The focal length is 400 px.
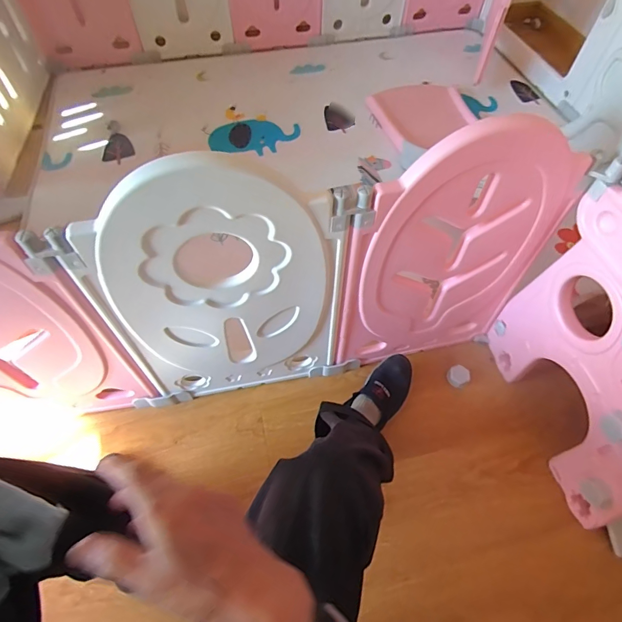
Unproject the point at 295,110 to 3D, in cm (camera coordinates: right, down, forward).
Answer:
(-6.0, -77.4, 153.3)

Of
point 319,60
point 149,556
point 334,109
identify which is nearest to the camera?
point 149,556

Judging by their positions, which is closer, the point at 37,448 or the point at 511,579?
the point at 511,579

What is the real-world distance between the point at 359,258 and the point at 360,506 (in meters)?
0.367

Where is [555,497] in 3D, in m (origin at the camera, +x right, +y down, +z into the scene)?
(0.498, 0.381, 0.807)

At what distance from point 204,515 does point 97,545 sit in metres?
0.077

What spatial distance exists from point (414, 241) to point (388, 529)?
1.839 feet

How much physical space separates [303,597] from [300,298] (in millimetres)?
475

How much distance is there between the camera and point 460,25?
180.8 centimetres

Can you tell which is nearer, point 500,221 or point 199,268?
point 199,268

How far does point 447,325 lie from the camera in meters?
0.919

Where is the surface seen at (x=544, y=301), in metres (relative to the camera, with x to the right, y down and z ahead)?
(0.456, -0.019, 0.774)

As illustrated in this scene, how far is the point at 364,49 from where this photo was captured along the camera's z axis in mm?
1717

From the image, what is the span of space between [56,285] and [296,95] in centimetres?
135.7

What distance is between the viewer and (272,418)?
0.902 m

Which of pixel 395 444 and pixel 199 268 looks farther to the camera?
pixel 395 444

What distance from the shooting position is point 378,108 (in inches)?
58.40

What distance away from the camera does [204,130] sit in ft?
4.785

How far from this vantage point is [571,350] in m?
0.730

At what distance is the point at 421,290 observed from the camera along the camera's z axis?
2.558ft

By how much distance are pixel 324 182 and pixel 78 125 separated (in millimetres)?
874

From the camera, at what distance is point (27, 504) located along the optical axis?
1.080ft

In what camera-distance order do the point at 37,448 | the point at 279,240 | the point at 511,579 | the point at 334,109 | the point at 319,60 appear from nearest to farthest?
the point at 279,240 < the point at 511,579 < the point at 37,448 < the point at 334,109 < the point at 319,60
